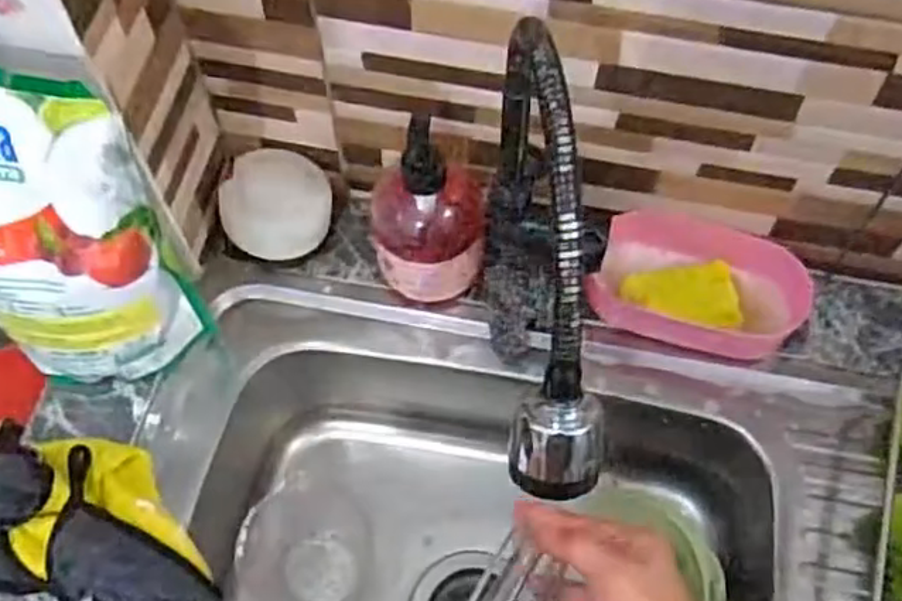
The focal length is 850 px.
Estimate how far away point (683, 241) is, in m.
0.633
